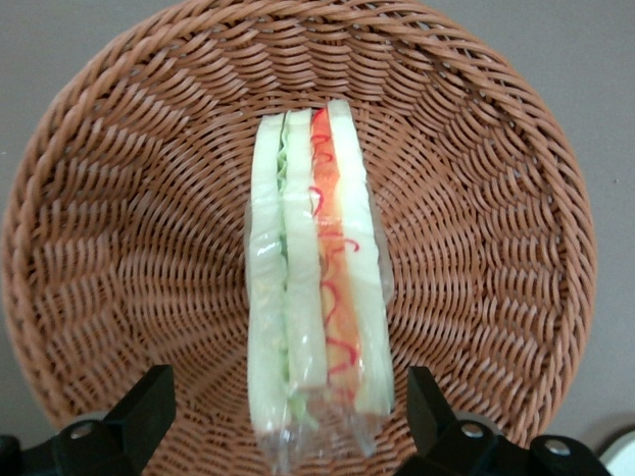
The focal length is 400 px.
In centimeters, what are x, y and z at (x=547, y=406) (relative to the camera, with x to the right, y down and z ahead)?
(12.1, 8.8, 20.3)

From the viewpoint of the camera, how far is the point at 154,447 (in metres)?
0.131

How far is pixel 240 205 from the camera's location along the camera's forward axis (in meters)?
0.229

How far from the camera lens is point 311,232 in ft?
0.508

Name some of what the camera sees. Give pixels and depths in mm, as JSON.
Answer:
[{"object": "reddish-brown wicker basket", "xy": [116, 219], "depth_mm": 227}, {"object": "sandwich", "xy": [315, 272], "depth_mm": 145}]

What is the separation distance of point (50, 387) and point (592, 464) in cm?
23.3

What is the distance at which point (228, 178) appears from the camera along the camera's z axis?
225mm

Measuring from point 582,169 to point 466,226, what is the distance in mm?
85

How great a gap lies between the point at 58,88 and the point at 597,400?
15.63 inches

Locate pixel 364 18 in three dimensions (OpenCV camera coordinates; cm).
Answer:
(2.1, -9.5, 17.2)

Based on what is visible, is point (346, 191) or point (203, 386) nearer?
point (346, 191)

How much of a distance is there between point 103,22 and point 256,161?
0.131 metres

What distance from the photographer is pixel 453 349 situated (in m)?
0.244

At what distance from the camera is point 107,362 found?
0.228 m

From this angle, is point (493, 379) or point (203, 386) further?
point (203, 386)

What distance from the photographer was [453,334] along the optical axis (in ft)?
0.797

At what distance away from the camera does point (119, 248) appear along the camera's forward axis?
23.5 centimetres

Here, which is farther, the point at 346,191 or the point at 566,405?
the point at 566,405
